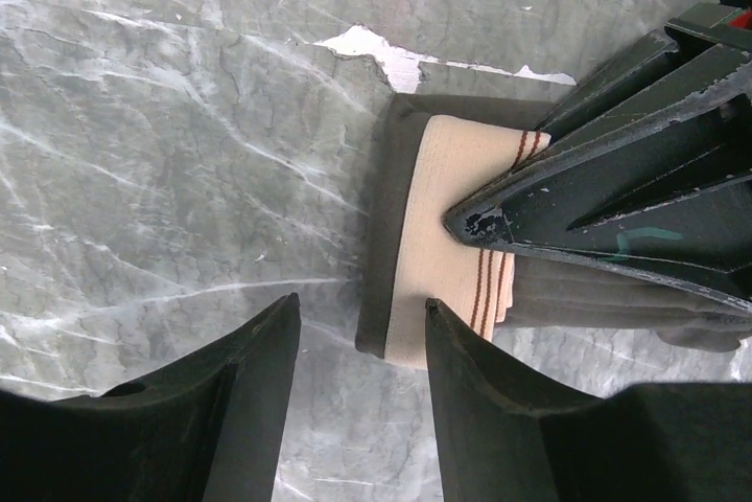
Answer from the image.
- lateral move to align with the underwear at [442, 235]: Right: 2.7cm
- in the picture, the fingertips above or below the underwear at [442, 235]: Below
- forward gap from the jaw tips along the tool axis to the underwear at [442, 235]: 1.6cm
